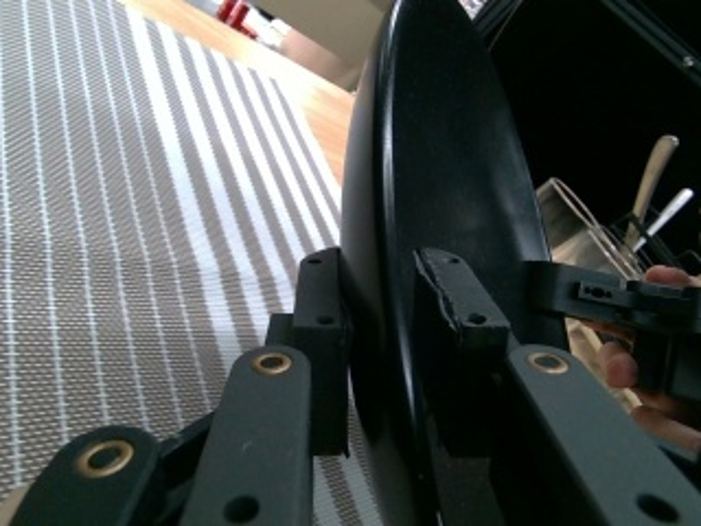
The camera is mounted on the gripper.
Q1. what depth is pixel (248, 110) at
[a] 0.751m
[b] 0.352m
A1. [b] 0.352m

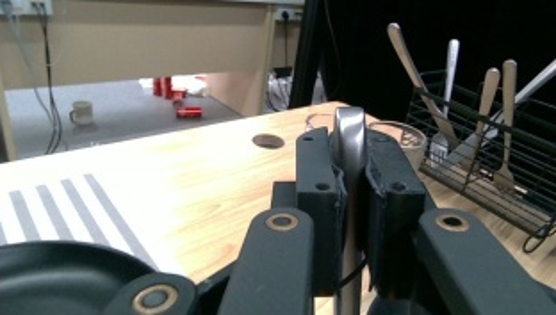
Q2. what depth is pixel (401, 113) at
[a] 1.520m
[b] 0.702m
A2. [a] 1.520m

